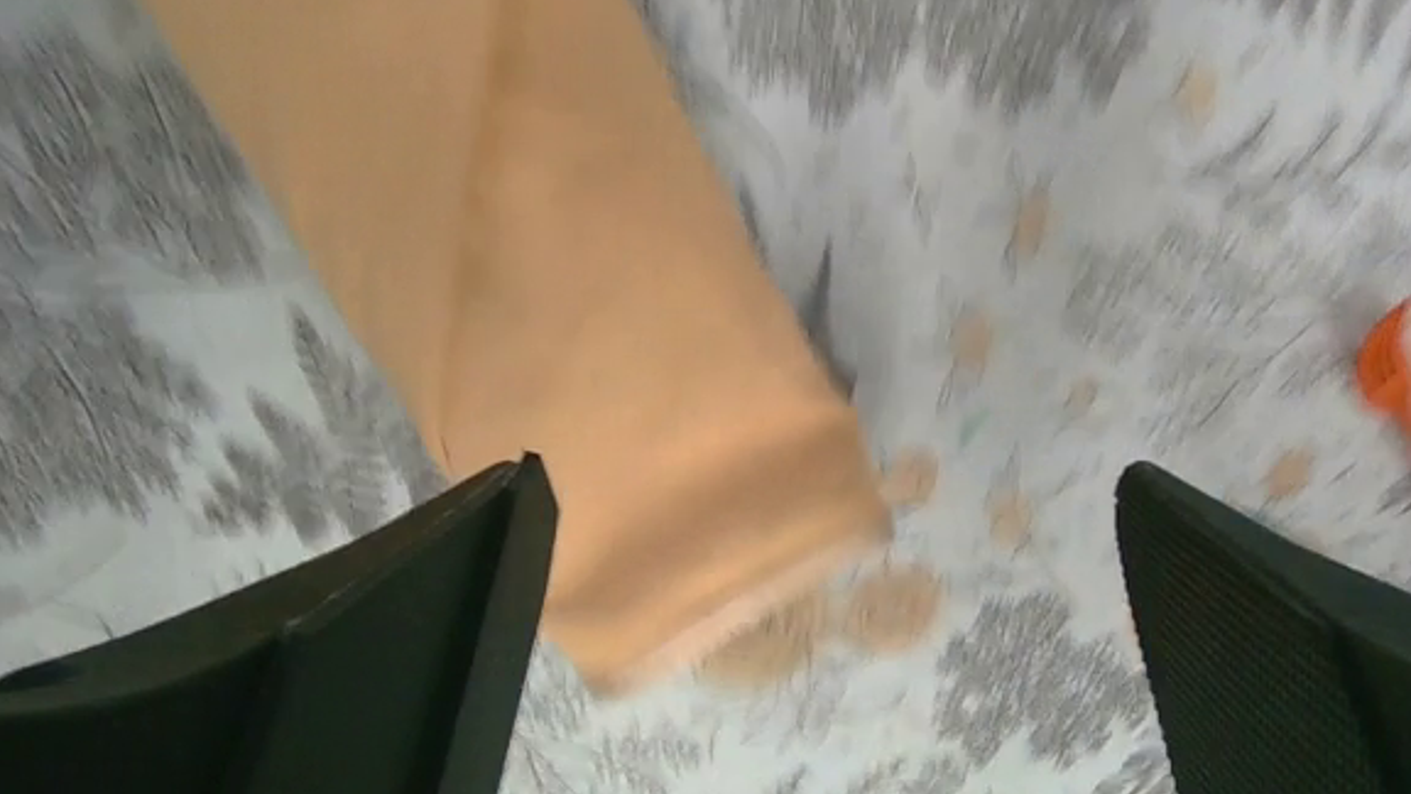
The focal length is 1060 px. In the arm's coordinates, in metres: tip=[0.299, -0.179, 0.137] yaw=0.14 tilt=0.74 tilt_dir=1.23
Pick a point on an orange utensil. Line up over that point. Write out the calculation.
Orange utensil: at (1390, 383)
Spot straight below the gripper: (659, 326)
Offset right in the image ≈ 0.246 m
Offset up in the image ≈ -0.041 m
Image right, in the arm's axes = (cos(yaw), sin(yaw)) = (cos(0.14), sin(0.14)) = (0.990, 0.140)
Image up, in the arm's axes = (-sin(yaw), cos(yaw)) = (-0.140, 0.990)
Move = offset right × image right + offset up × image up = 0.246 × (0.990, 0.140) + (-0.041) × (-0.140, 0.990) = (0.249, -0.006) m
Target = tip + move = (0.299, -0.179) + (0.249, -0.006) = (0.548, -0.185) m
Distance to move = √(0.249² + (-0.006)²) = 0.249 m
Already lined up (within 0.02 m)? 0.249 ≥ 0.02, so no
